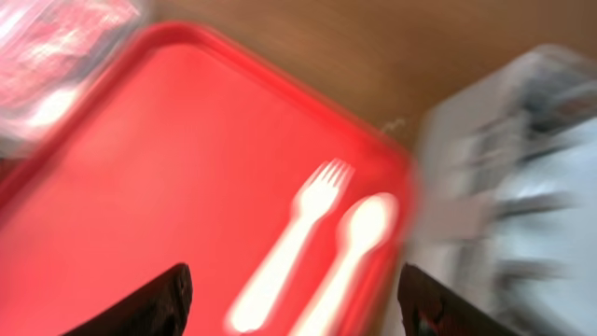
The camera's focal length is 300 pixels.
Tell me the along-axis distance from the gripper's tips to the white fork @ (300, 232). Reply in plain English. -> The forward offset of the white fork @ (300, 232) from the gripper's fingertips along the tool axis is 15.0 centimeters.
Left/right offset of the white fork @ (300, 232) with respect to the end effector? Reply in plain English. -> For the fingers to line up with the white fork @ (300, 232), the hand should shift 0.4 centimeters right.
